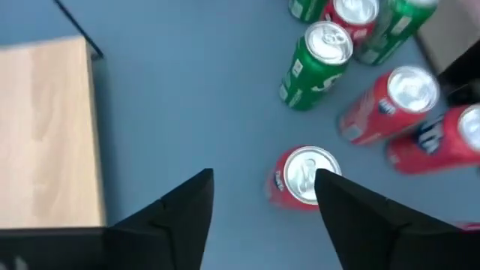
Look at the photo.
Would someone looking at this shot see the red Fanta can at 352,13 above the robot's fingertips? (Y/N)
Y.
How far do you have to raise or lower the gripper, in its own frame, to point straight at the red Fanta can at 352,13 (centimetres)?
You'd move 9.5 cm up.
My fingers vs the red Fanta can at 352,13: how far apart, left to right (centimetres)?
11.7 cm right, approximately.
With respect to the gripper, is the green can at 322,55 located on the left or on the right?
My answer: right.
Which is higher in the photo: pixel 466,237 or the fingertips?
In the photo, the fingertips appear higher than pixel 466,237.
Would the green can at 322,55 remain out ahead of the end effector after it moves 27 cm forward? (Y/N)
N
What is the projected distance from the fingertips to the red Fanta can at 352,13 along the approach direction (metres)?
The red Fanta can at 352,13 is 0.216 m ahead.
